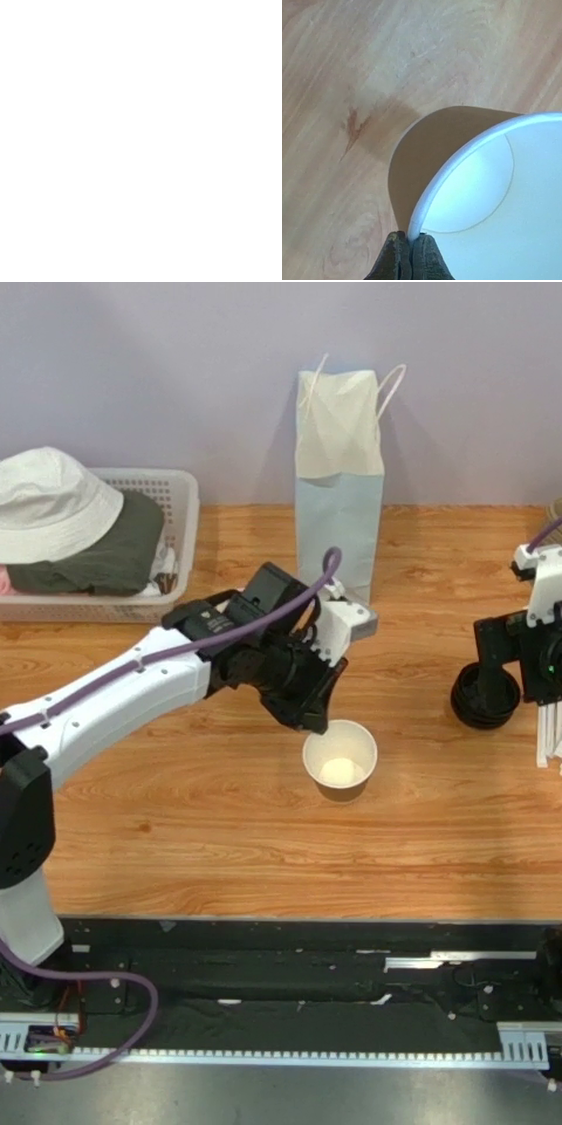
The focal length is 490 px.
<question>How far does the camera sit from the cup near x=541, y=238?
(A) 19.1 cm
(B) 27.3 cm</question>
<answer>A</answer>
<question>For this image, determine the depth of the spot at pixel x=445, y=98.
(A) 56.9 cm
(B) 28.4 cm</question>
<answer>B</answer>
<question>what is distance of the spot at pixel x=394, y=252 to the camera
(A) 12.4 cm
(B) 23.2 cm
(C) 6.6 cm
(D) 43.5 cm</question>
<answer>A</answer>
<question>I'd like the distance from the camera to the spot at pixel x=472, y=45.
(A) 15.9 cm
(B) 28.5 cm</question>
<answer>B</answer>
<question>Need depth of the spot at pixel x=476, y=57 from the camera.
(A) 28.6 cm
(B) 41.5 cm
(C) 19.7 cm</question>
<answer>A</answer>
